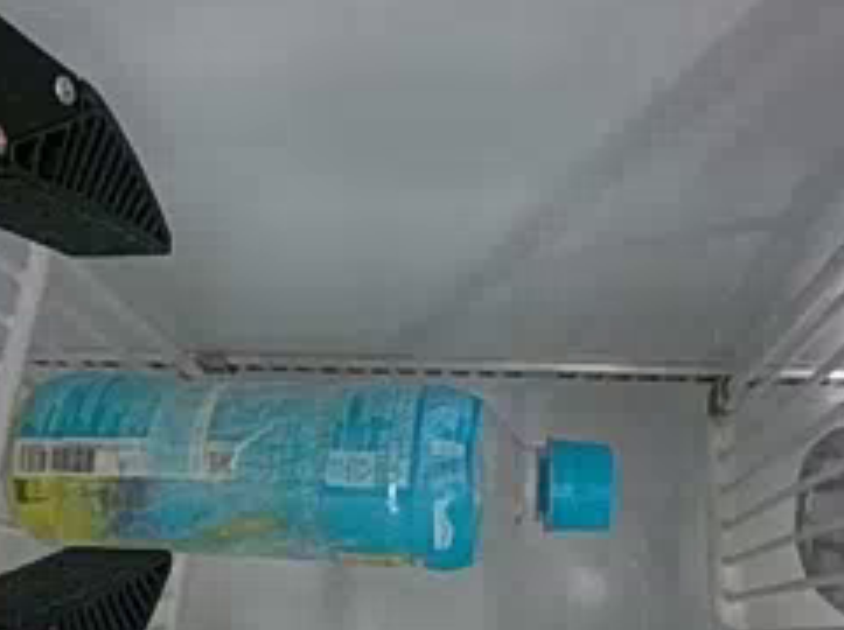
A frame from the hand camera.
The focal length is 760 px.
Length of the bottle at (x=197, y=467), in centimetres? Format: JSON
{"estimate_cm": 19.8}
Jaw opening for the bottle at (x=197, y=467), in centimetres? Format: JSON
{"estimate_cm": 5.7}
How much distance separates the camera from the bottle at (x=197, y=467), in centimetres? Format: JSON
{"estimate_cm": 24.5}
